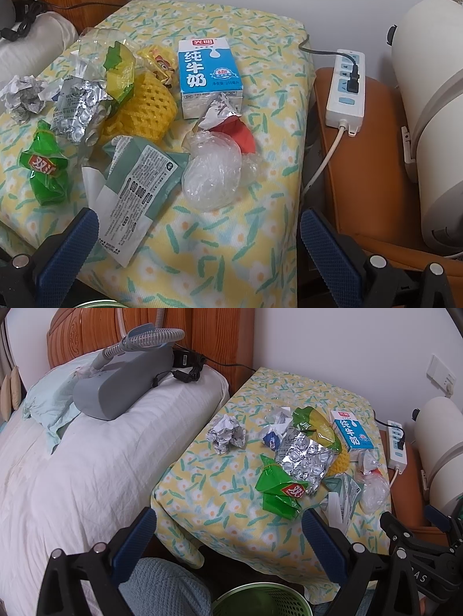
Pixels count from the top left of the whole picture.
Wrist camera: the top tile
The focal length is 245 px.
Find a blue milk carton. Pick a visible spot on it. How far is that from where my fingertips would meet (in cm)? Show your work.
Where the fingertips would meet: at (200, 208), depth ~ 12.9 cm
Blue milk carton: at (210, 77), depth ~ 24.7 cm
Ahead = object depth - fingertip depth = 24.7 - 12.9 = 11.8 cm
Right of the fingertips ~ 1.0 cm
Down from the fingertips ~ -10.3 cm
Straight-line distance = sqrt(ahead**2 + right**2 + down**2) = sqrt(11.8**2 + 1.0**2 + (-10.3)**2) = 15.7 cm
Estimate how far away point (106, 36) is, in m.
0.383
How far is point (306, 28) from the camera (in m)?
0.460
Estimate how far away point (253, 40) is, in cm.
37.1
